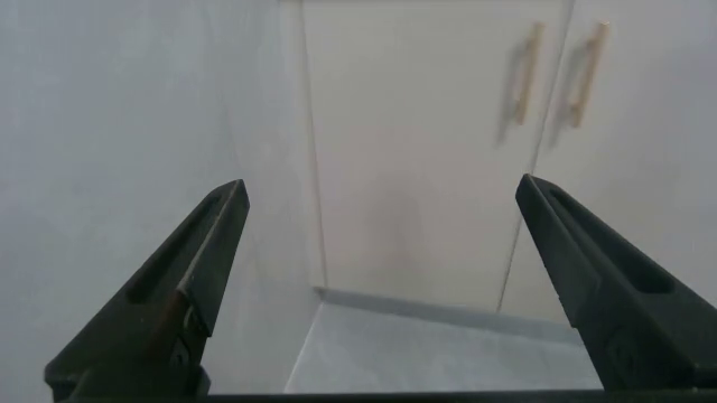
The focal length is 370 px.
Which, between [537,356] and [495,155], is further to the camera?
[537,356]

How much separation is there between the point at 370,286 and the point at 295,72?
0.49 m

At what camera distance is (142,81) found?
0.36 meters

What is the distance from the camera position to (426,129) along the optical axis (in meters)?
0.63

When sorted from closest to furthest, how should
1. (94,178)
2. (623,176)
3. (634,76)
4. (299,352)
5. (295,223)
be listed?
(94,178) < (634,76) < (623,176) < (295,223) < (299,352)

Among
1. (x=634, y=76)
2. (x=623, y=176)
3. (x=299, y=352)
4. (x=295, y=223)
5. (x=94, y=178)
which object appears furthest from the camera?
(x=299, y=352)

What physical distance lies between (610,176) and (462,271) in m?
0.32

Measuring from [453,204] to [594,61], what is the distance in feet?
1.03

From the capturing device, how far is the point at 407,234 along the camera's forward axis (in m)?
0.76

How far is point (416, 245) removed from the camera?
2.512ft

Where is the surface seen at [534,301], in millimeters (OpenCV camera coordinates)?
(373, 205, 772)

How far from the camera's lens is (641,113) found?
0.55m

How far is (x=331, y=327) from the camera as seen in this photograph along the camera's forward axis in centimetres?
91.7

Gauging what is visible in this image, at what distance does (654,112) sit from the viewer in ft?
1.78

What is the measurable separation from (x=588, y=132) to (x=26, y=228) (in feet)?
2.30

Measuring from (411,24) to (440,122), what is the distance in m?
0.16

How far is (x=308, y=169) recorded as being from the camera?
28.70 inches

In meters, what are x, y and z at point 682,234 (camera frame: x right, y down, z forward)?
(0.560, 0.051, 0.626)

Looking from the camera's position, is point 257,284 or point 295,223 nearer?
point 257,284

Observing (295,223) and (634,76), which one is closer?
(634,76)

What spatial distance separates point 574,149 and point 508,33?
219 mm

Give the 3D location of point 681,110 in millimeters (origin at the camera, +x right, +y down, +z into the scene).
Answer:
(474, -140, 532)

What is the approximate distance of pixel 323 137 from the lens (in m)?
0.69
